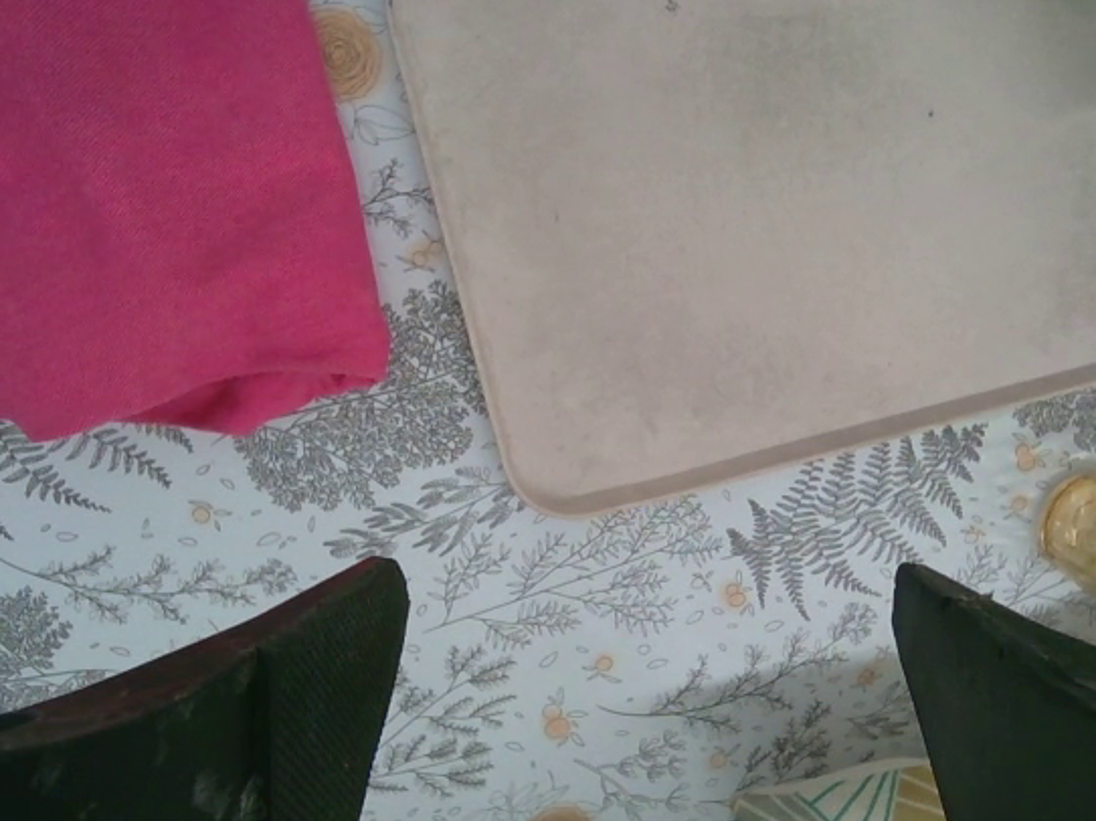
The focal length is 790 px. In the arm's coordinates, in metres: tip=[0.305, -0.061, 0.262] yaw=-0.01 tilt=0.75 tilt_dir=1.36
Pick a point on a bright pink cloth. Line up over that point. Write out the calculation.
Bright pink cloth: at (187, 267)
Going straight down, the gripper lands at: (558, 448)
Gap right in the picture ≈ -0.148 m
Gap up in the picture ≈ 0.079 m
Picture right, in the arm's axes = (cos(yaw), sin(yaw)) = (cos(-0.01), sin(-0.01)) = (1.000, -0.010)
Picture up, in the arm's axes = (-sin(yaw), cos(yaw)) = (0.010, 1.000)
Move = gap right * picture right + gap up * picture up = -0.148 * (1.000, -0.010) + 0.079 * (0.010, 1.000) = (-0.147, 0.080) m
New position = tip + move = (0.305, -0.061) + (-0.147, 0.080) = (0.158, 0.019) m
Length of the move = sqrt((-0.147)^2 + 0.080^2) = 0.167 m
Lined up already (within 0.02 m)? 0.167 >= 0.02, so no
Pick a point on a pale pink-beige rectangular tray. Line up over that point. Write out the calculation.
Pale pink-beige rectangular tray: at (765, 227)
Going straight down, the gripper lands at: (558, 448)
Gap right in the picture ≈ 0.104 m
Gap up in the picture ≈ 0.109 m
Picture right, in the arm's axes = (cos(yaw), sin(yaw)) = (cos(-0.01), sin(-0.01)) = (1.000, -0.010)
Picture up, in the arm's axes = (-sin(yaw), cos(yaw)) = (0.010, 1.000)
Move = gap right * picture right + gap up * picture up = 0.104 * (1.000, -0.010) + 0.109 * (0.010, 1.000) = (0.105, 0.108) m
New position = tip + move = (0.305, -0.061) + (0.105, 0.108) = (0.410, 0.047) m
Length of the move = sqrt(0.105^2 + 0.108^2) = 0.151 m
Lined up already (within 0.02 m)? 0.151 >= 0.02, so no
